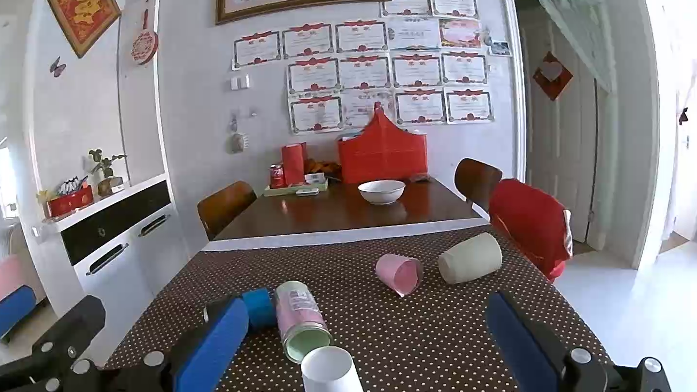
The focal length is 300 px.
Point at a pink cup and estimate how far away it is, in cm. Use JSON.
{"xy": [400, 274], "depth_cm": 52.0}
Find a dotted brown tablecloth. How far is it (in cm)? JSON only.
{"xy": [424, 363], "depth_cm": 36.3}
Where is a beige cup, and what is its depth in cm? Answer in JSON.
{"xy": [470, 258], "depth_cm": 51.0}
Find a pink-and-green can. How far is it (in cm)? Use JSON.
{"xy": [304, 320], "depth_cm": 37.6}
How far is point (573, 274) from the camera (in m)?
1.72
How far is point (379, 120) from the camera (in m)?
1.32
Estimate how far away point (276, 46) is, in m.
1.37
